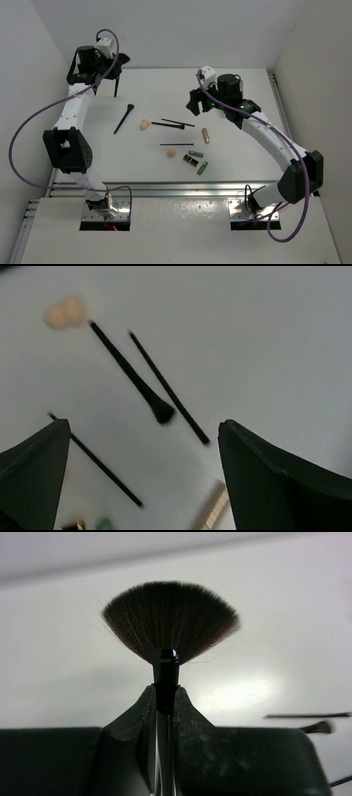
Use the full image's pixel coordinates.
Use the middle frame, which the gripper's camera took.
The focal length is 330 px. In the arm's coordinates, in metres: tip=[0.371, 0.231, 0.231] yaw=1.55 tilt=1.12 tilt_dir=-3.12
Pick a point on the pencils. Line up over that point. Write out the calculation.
Pencils: at (169, 388)
Where the gripper would land: (164, 452)
Offset right in the image ≈ 0.006 m
Offset up in the image ≈ 0.078 m
Image right, in the arm's axes = (cos(yaw), sin(yaw)) = (cos(1.55), sin(1.55)) = (0.021, 1.000)
Image up, in the arm's axes = (-sin(yaw), cos(yaw)) = (-1.000, 0.021)
Move = offset right × image right + offset up × image up = 0.006 × (0.021, 1.000) + 0.078 × (-1.000, 0.021) = (-0.078, 0.008) m
Goal = tip + move = (0.371, 0.231) + (-0.078, 0.008) = (0.293, 0.239) m
Length of the move = √((-0.078)² + 0.008²) = 0.078 m
Lined up already (within 0.02 m)? 0.078 ≥ 0.02, so no
